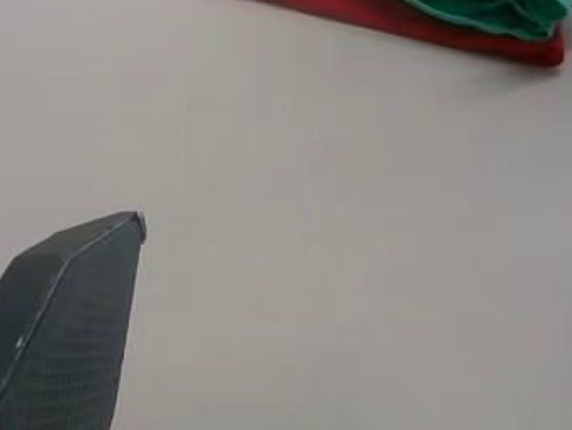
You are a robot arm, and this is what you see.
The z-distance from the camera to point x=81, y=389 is 74 mm.
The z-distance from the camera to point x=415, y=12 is 410 mm.
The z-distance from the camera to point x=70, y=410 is 71 mm.
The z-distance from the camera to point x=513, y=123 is 341 mm.
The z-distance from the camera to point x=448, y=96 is 353 mm.
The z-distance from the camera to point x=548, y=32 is 378 mm.
